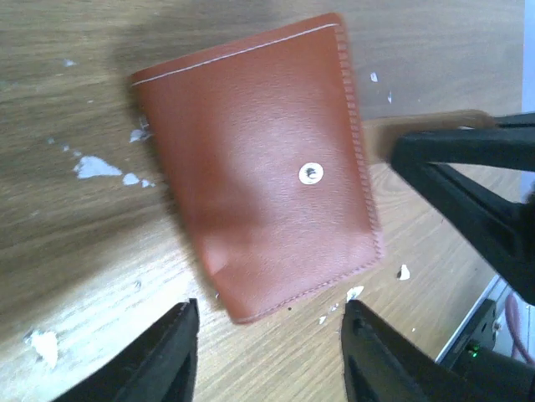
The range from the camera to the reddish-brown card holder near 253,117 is 11 centimetres.
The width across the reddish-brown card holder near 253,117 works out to 7 centimetres.
